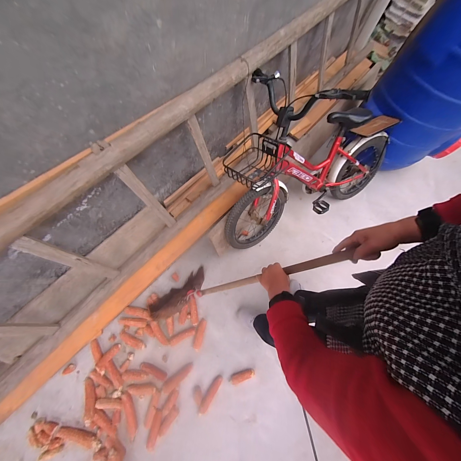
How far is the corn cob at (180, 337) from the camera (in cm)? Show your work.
Edge pixels: (168, 343), (195, 328)
Actual size ≈ 15.7 cm
Size in the image = √((195 − 168)² + (343 − 328)²) = 31 px
Focal length ≈ 210 px
Distance from the camera = focal length × actual size ÷ size in the image = 210 × 15.7 ÷ 31 = 106.4 cm
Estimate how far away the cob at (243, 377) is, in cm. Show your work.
Edge pixels: (229, 380), (254, 371)
Actual size ≈ 12.8 cm
Size in the image = √((254 − 229)² + (380 − 371)²) = 27 px
Distance from the camera = focal length × actual size ÷ size in the image = 210 × 12.8 ÷ 27 = 99.6 cm
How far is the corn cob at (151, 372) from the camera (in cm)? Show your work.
Edge pixels: (141, 363), (166, 378)
Actual size ≈ 13.9 cm
Size in the image = √((166 − 141)² + (378 − 363)²) = 29 px
Distance from the camera = focal length × actual size ÷ size in the image = 210 × 13.9 ÷ 29 = 100.7 cm
